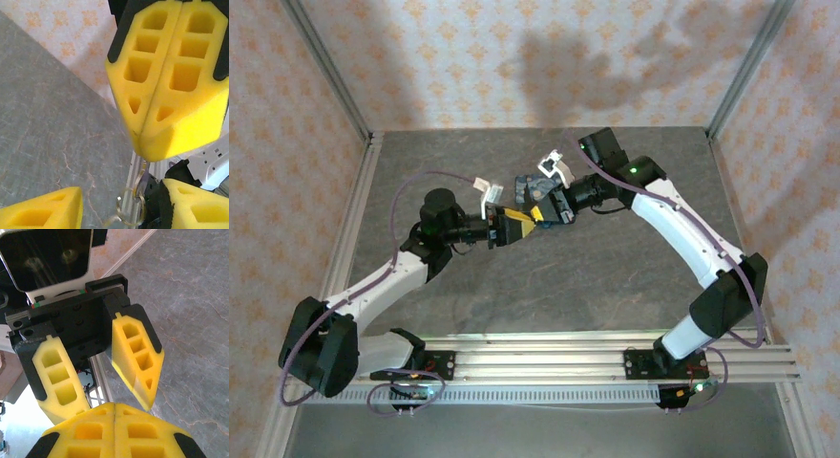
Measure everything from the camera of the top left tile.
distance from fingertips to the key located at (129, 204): 0.418 metres
